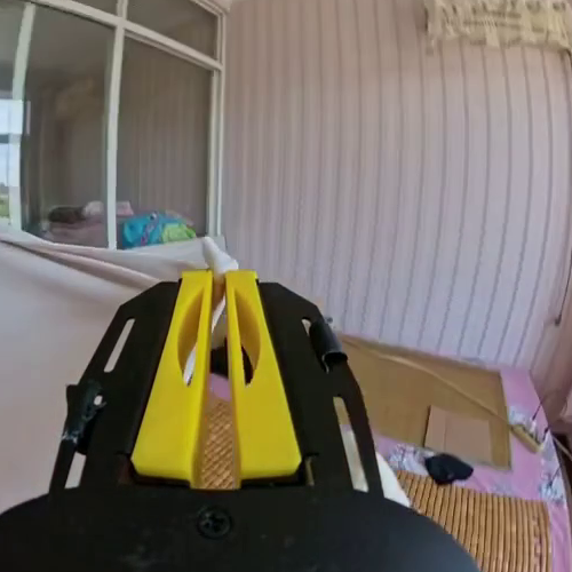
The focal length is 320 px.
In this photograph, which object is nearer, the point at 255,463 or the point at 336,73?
the point at 255,463

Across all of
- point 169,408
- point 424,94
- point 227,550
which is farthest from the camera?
point 424,94

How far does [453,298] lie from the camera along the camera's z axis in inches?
74.86

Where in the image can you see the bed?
(489, 511)

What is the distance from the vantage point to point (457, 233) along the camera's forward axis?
5.992ft

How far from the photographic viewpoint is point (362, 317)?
2.176 m

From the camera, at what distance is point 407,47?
1.676 metres

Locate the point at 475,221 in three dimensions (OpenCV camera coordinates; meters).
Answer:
(1.147, -0.363, 1.767)

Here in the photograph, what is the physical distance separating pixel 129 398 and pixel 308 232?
219.7cm

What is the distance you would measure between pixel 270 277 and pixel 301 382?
2.313 meters

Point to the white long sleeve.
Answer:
[8, 386]

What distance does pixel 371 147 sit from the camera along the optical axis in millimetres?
1928

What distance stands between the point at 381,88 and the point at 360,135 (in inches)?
13.43

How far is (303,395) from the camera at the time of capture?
0.075 meters

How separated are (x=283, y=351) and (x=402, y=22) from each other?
2447 mm

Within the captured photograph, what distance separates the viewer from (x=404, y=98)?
177.3cm

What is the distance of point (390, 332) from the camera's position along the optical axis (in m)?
2.116

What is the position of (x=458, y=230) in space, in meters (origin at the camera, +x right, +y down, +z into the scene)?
(1.049, -0.315, 1.819)

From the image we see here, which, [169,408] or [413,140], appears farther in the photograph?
[413,140]
